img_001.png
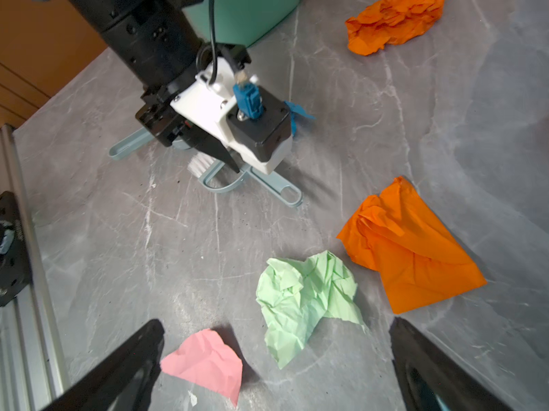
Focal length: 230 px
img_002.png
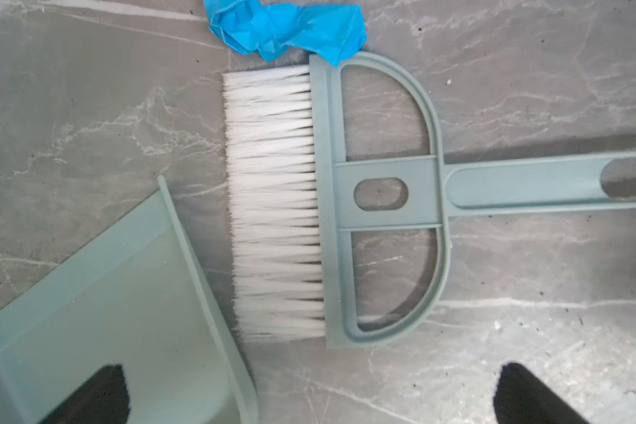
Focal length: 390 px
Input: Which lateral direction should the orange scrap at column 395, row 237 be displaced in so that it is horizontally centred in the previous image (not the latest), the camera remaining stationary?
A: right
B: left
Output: B
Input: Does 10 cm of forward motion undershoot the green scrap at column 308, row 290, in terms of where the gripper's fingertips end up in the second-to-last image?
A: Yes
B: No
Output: B
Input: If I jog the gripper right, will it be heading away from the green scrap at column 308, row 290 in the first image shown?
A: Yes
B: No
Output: B
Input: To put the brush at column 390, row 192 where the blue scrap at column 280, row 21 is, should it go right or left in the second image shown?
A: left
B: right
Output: A
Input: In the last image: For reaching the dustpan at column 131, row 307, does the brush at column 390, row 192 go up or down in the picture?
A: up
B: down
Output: B
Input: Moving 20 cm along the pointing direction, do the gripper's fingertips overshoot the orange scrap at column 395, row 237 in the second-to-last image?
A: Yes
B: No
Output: A
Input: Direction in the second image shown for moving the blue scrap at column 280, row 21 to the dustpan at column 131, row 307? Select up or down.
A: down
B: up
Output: A
